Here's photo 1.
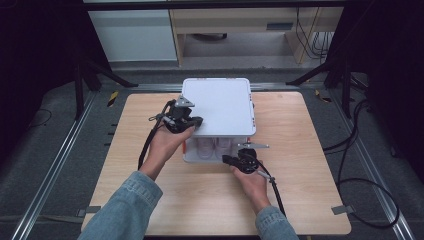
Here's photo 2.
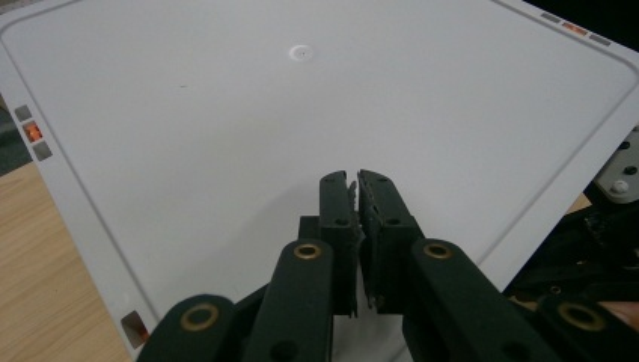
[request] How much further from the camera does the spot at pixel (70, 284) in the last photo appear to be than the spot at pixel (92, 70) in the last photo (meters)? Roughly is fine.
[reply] 0.11 m
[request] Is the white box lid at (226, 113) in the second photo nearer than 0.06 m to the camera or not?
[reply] No
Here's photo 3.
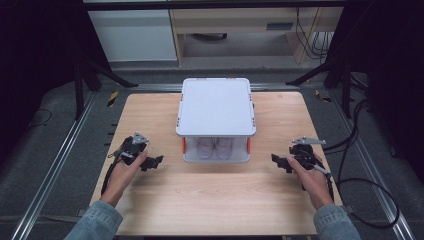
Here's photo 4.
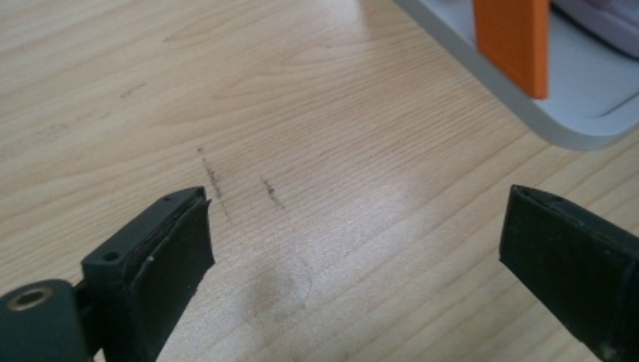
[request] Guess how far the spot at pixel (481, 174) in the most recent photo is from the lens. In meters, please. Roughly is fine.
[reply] 0.14 m
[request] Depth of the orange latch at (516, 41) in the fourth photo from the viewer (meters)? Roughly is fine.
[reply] 0.14 m
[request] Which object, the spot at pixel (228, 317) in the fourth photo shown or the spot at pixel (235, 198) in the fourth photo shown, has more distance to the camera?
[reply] The spot at pixel (235, 198) in the fourth photo shown
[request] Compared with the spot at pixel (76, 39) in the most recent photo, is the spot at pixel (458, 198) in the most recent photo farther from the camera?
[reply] No
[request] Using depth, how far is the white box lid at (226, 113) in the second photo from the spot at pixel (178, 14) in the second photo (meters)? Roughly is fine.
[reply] 0.09 m
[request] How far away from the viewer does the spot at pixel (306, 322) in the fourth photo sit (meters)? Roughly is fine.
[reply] 0.12 m
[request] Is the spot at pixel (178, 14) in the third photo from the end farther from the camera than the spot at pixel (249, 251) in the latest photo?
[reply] Yes
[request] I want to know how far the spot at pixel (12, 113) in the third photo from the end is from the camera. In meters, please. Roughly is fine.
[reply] 0.13 m
